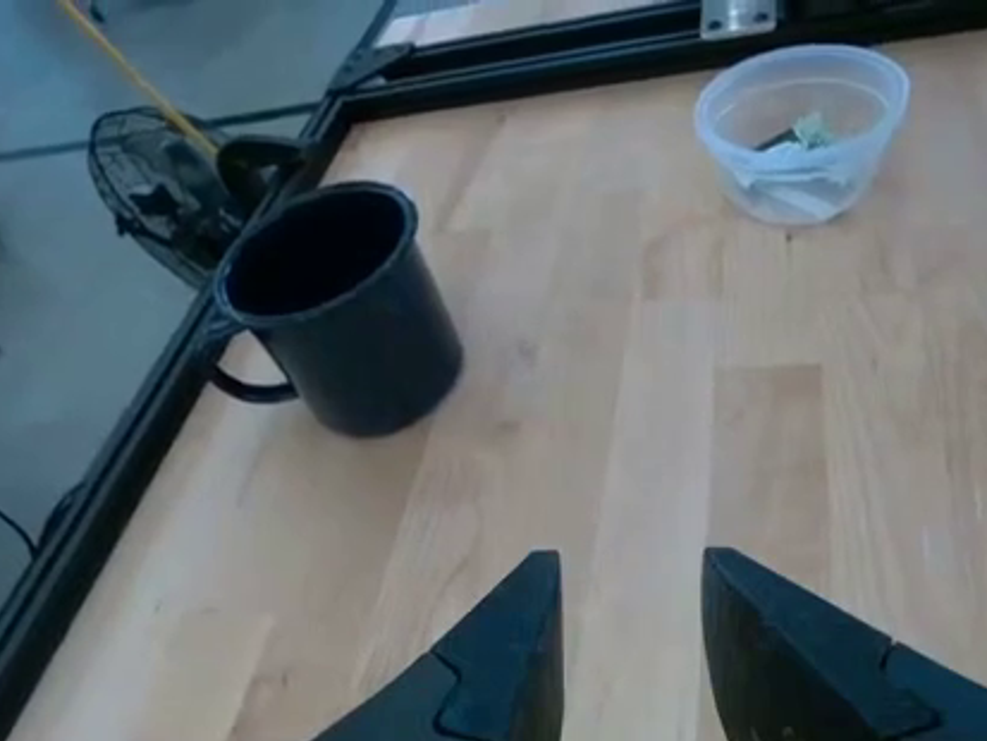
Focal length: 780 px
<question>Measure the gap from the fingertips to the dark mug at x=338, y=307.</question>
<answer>approx. 25.6 cm</answer>
